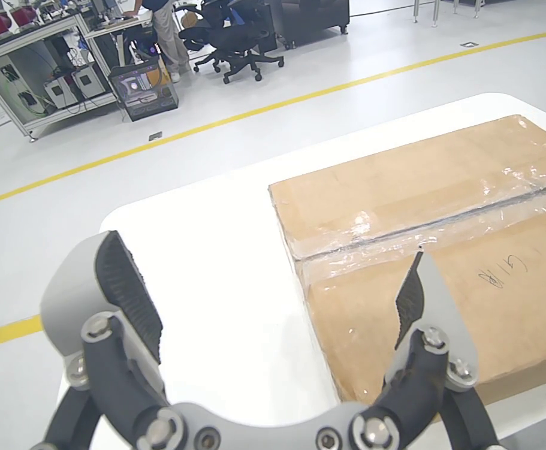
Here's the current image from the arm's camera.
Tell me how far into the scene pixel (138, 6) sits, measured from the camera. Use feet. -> 9.6 feet.
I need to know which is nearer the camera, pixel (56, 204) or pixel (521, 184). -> Pixel (521, 184).
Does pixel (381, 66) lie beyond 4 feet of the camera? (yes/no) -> Yes.
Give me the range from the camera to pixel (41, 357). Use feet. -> 3.8 feet.
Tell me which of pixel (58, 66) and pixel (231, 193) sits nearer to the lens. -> Pixel (231, 193).
